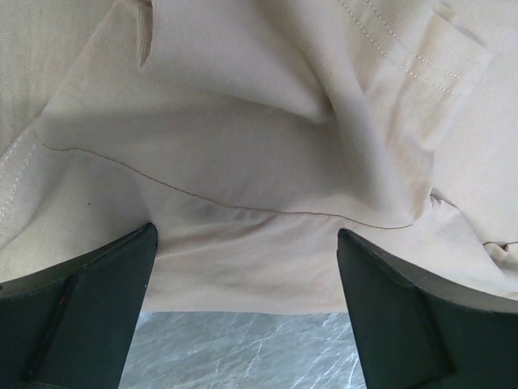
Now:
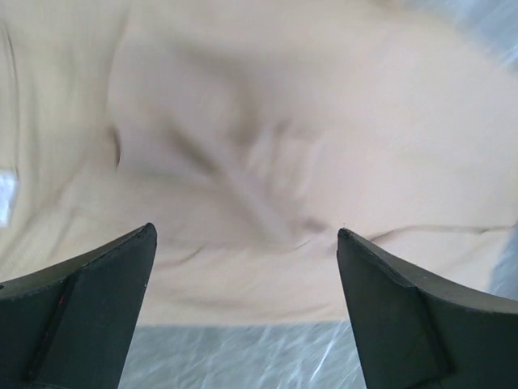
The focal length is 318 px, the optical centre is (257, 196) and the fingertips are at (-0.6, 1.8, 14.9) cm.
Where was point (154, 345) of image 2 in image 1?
[194, 329]
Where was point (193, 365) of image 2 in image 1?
[240, 348]
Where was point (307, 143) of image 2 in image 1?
[468, 60]
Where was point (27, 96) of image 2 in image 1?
out of view
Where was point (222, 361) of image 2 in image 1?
[276, 344]
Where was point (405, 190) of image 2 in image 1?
out of view
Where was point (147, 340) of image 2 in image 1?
[185, 324]
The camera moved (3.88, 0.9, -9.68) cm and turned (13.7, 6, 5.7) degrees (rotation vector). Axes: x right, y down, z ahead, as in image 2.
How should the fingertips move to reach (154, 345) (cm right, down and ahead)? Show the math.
In image 1: (194, 329)
Lens distortion: small
Corrected for the turn = (194, 329) rotated by (-13.7, -6, -5.7) degrees = (166, 445)
Shift in y = 445 - 345 = 100 px
Pixels from centre = 445 - 196 = 249 px
Depth = (focal length * move down - pixels from centre * move ahead) / shift = (318 * 0.9 - 249 * (-9.68)) / 100 = (286.2 - (-2410.32)) / 100 = 2696.52 / 100 = 27.0 cm
Right of the camera ~ -8.9 cm
Down from the camera ~ 12.8 cm
Offset = (right, down, depth) - fingertips = (-8.9, 12.8, 27.0) - (-0.6, 1.8, 14.9) = (-8.3, 11.0, 12.1) cm
If I closed now, would that point be between the fingertips? no
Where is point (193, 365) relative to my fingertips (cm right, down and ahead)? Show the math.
In image 1: (240, 348)
Lens distortion: small
Corrected for the turn = (240, 348) rotated by (-13.7, -6, -5.7) degrees = (223, 461)
Shift in y = 461 - 365 = 96 px
Pixels from centre = 461 - 196 = 265 px
Depth = (focal length * move down - pixels from centre * move ahead) / shift = (318 * 0.9 - 265 * (-9.68)) / 96 = (286.2 - (-2565.2)) / 96 = 2851.4 / 96 = 29.7 cm
Right of the camera ~ -6.1 cm
Down from the camera ~ 15.9 cm
Offset = (right, down, depth) - fingertips = (-6.1, 15.9, 29.7) - (-0.6, 1.8, 14.9) = (-5.5, 14.1, 14.8) cm
If I closed now, would that point be between the fingertips? no
